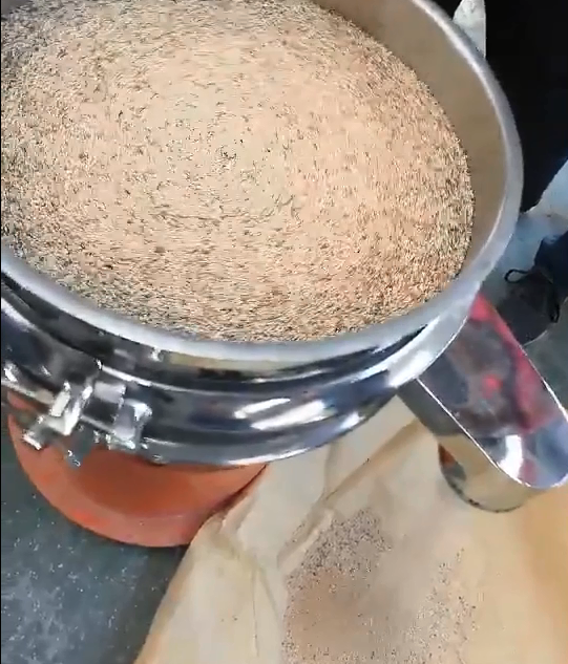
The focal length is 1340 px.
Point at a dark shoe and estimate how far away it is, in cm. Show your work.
Pixel: (530, 303)
Edge pixels: (525, 344), (535, 264)
Apparent size = sqrt((535 - 525)^2 + (344 - 264)^2) = 81 px
Physical size: about 11.7 cm
Depth = focal length * physical size / apparent size = 1340 * 11.7 / 81 = 193.6 cm
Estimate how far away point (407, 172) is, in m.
1.47
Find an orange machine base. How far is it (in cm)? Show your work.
Pixel: (132, 492)
Edge pixels: (27, 475), (242, 496)
Apparent size = sqrt((242 - 27)^2 + (496 - 475)^2) = 216 px
Physical size: about 29.8 cm
Depth = focal length * physical size / apparent size = 1340 * 29.8 / 216 = 184.9 cm
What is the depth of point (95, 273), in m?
1.34
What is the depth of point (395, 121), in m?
1.49
